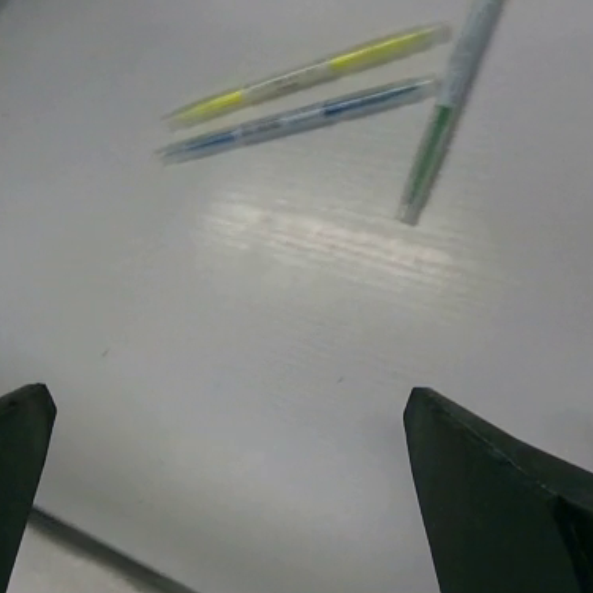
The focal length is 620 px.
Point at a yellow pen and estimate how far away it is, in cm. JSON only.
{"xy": [385, 49], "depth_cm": 28.7}
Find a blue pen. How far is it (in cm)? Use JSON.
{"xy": [405, 92], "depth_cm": 28.3}
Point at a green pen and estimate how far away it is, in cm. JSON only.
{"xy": [483, 18], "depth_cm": 26.7}
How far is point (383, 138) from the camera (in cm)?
28.9
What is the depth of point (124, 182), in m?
0.360
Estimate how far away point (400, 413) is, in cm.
28.4
